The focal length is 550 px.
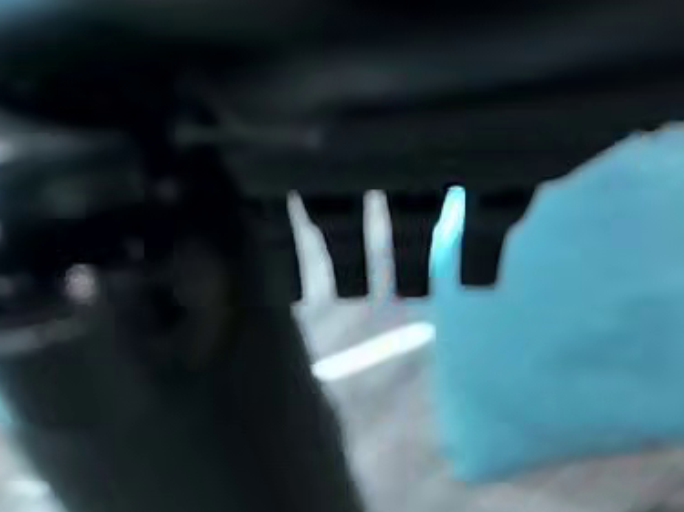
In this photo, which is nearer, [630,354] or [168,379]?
[168,379]

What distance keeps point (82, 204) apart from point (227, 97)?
22 mm

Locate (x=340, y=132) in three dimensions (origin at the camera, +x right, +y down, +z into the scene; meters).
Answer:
(0.000, -0.013, 0.057)

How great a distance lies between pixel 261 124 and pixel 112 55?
0.047ft

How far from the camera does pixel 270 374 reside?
0.08 meters

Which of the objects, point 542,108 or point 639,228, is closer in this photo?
point 542,108

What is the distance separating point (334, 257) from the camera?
0.381 feet

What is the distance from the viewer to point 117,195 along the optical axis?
0.07 metres

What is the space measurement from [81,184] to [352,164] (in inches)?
1.18

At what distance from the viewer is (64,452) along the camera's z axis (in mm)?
69

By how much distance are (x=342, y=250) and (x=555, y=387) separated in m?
0.30

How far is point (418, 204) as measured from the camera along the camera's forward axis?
109 millimetres

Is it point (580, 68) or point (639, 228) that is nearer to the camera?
point (580, 68)

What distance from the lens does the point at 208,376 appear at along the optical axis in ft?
0.23

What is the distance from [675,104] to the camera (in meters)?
0.05

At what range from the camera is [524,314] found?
1.198ft

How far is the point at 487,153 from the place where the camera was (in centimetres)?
6.0

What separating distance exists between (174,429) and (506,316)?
0.34 metres

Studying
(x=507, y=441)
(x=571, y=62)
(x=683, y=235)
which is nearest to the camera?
(x=571, y=62)

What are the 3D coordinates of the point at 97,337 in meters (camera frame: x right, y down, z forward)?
(-0.027, 0.009, 0.064)

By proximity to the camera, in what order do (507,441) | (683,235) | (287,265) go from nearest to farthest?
(287,265)
(683,235)
(507,441)

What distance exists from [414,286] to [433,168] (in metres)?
0.07

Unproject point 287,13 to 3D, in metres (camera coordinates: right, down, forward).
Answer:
(-0.004, -0.020, 0.049)
